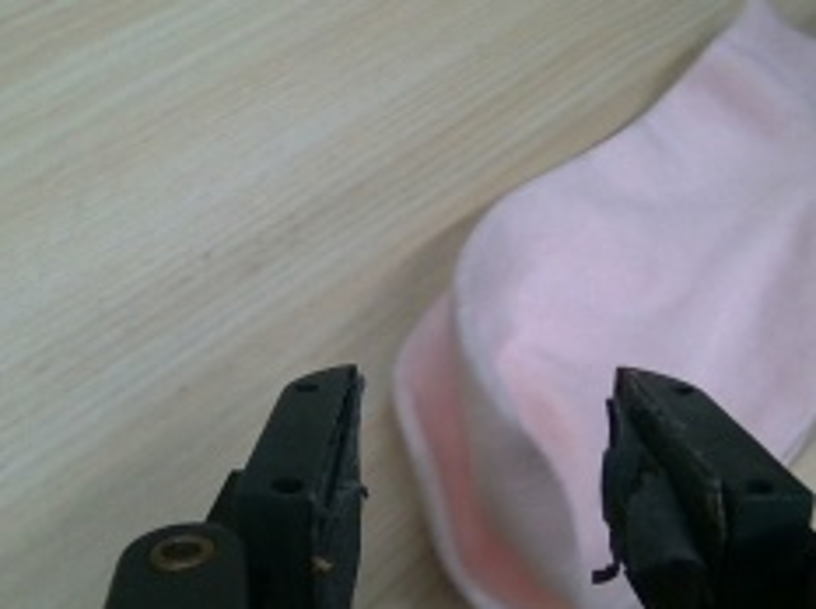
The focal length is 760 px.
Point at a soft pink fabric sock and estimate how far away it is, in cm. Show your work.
Location: (768, 239)
Endpoints: (557, 171), (795, 447)
Apparent size = sqrt((795 - 557)**2 + (447 - 171)**2) = 364 px
Real size ~ 8.1 cm
Distance = focal length * real size / apparent size = 760 * 8.1 / 364 = 16.9 cm
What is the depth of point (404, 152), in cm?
17.5
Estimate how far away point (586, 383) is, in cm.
15.7
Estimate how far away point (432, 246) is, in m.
0.169
